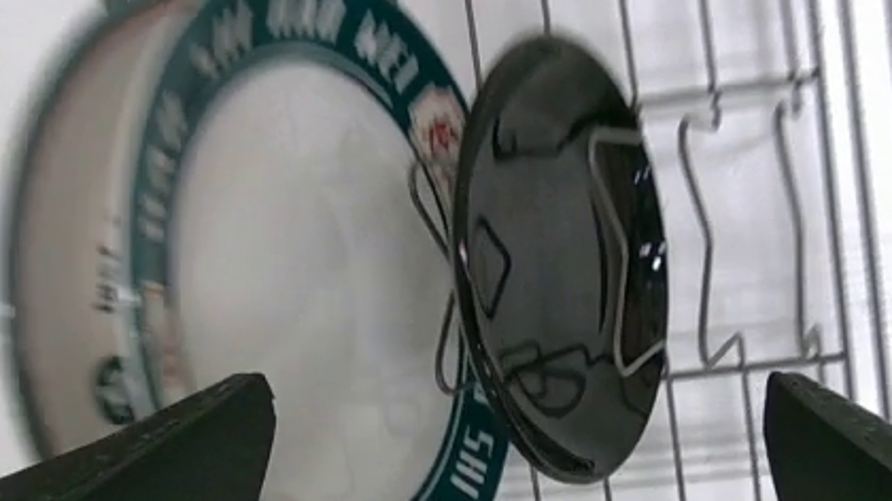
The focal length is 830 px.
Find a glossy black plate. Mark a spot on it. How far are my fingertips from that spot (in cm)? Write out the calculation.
Where the fingertips would meet: at (510, 391), depth: about 14.9 cm
Glossy black plate: at (559, 257), depth: about 26.5 cm
Forward = object depth - fingertip depth = 26.5 - 14.9 = 11.6 cm
Right of the fingertips: about 1.1 cm
Down from the fingertips: about -3.0 cm
Distance = sqrt(forward^2 + right^2 + down^2) = sqrt(11.6^2 + 1.1^2 + (-3.0)^2) = 12.0 cm
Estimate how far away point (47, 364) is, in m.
0.177
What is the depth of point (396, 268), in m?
0.301
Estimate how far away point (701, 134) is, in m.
0.344
